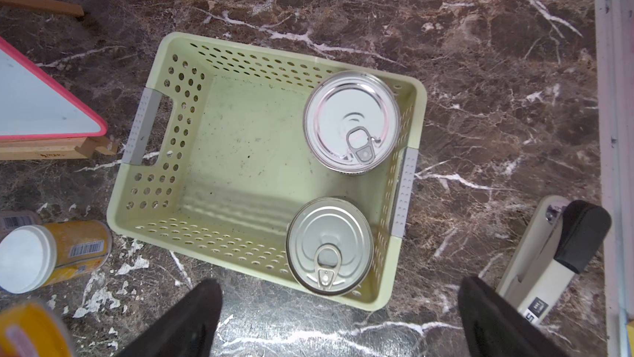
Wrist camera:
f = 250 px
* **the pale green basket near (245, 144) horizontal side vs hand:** left
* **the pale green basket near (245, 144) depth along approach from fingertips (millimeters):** 246
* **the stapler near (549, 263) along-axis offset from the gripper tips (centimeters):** 11.5
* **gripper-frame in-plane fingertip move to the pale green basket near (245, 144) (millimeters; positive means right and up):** (-128, -56)
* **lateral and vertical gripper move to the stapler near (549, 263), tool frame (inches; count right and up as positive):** (+8.3, -4.6)
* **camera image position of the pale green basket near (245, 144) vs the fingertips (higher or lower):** higher
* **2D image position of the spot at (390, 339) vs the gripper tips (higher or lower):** lower
